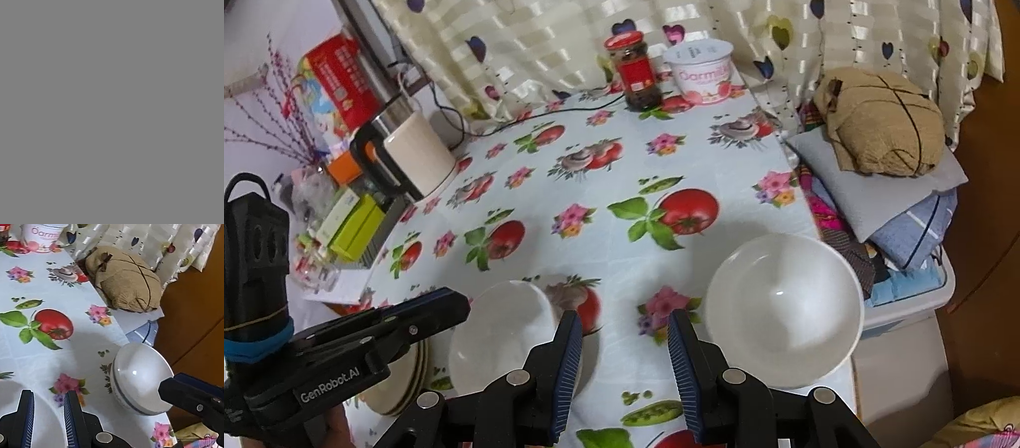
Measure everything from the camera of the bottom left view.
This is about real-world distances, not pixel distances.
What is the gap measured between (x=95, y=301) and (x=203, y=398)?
1.083 feet

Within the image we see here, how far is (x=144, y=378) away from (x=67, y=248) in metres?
0.500

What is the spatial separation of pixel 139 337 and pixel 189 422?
0.553m

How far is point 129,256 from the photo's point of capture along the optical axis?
2.567ft

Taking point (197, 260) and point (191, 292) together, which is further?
point (191, 292)

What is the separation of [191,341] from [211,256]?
40.8 centimetres

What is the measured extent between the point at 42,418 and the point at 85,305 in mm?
284

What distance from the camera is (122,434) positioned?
28.2 centimetres

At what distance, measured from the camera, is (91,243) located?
27.64 inches

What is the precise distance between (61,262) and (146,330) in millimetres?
443

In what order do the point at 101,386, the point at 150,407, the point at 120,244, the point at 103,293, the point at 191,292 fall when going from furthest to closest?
the point at 191,292 → the point at 120,244 → the point at 103,293 → the point at 101,386 → the point at 150,407

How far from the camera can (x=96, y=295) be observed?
44.7cm

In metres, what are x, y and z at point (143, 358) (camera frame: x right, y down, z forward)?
(0.051, 0.035, 0.333)

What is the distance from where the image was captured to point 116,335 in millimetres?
401

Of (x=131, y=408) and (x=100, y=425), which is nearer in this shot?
(x=100, y=425)

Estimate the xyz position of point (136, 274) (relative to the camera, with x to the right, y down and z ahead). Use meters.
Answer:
(0.092, -0.209, 0.713)

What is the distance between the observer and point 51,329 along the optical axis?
1.089 feet

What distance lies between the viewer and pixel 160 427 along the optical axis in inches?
12.94

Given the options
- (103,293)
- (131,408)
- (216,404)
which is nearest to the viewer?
(216,404)

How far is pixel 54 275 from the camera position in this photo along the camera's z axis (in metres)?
0.437

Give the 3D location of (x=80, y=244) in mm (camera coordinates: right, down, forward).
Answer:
(-94, -315, 687)

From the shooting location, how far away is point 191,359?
1007 millimetres

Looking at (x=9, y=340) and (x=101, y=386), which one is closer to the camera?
(x=9, y=340)
